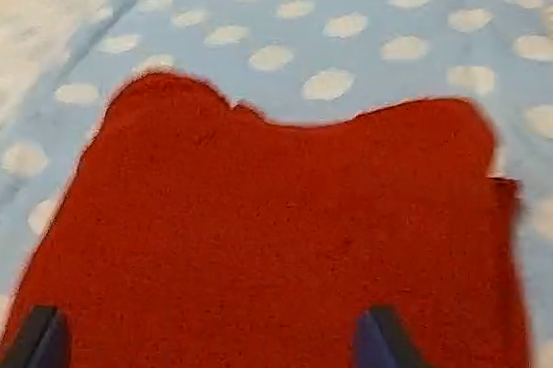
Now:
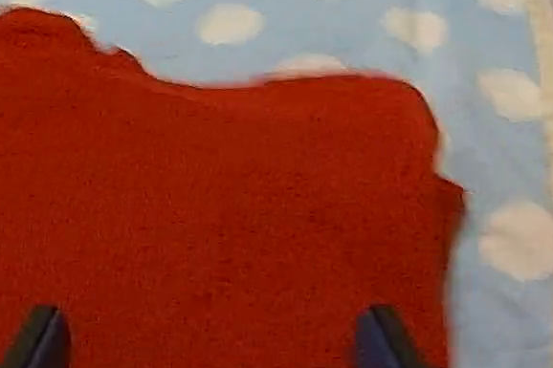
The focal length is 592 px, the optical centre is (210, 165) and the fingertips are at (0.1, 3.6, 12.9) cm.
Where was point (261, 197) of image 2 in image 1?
[359, 207]
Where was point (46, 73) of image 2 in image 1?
[186, 117]
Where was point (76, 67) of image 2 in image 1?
[209, 113]
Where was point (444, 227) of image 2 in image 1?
[504, 210]
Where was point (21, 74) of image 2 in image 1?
[166, 118]
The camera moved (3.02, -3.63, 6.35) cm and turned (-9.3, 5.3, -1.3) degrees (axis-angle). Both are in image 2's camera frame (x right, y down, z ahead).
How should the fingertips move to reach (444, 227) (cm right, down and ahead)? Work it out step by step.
Same point in image 1: (504, 210)
Lens distortion: noticeable, but triangulation still works here
Without the rotation = (504, 210) rotated by (9.3, -5.3, 1.3) degrees = (439, 120)
Disparity in y = 120 - 227 = -107 px
Pixels from centre = 120 - 165 = -45 px
Depth = (focal length * move down - pixels from centre * move ahead) / disparity = (592 * (-3.63) - (-45) * 6.35) / (-107) = (-2148.96 - (-285.75)) / (-107) = -1863.21 / (-107) = 17.4 cm
Right of the camera ~ 7.3 cm
Down from the camera ~ 1.9 cm
Offset = (right, down, depth) - fingertips = (7.3, 1.9, 17.4) - (0.1, 3.6, 12.9) = (7.2, -1.7, 4.5) cm
Is that point where the fingertips would close? no
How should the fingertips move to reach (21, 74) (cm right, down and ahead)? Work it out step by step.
Same point in image 1: (166, 118)
Lens distortion: too large to triangulate
Estimated depth ~ 22.4 cm
Right of the camera ~ -7.5 cm
Down from the camera ~ -3.6 cm
Offset = (right, down, depth) - fingertips = (-7.5, -3.6, 22.4) - (0.1, 3.6, 12.9) = (-7.6, -7.2, 9.5) cm
Is that point where the fingertips would close? no
